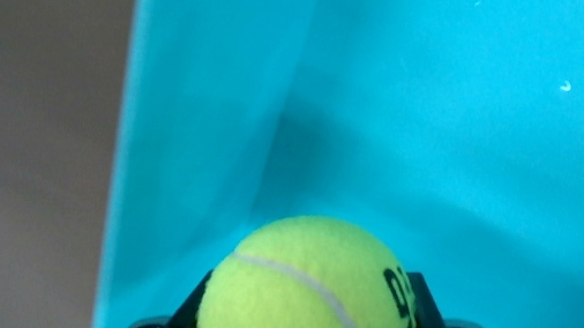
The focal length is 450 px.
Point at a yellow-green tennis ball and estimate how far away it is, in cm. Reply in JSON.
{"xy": [305, 321], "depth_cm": 11.2}
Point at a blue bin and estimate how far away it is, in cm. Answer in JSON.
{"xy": [443, 50], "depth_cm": 19.0}
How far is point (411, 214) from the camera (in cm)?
21.8
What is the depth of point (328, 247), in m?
0.13
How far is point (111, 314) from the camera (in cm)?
15.8
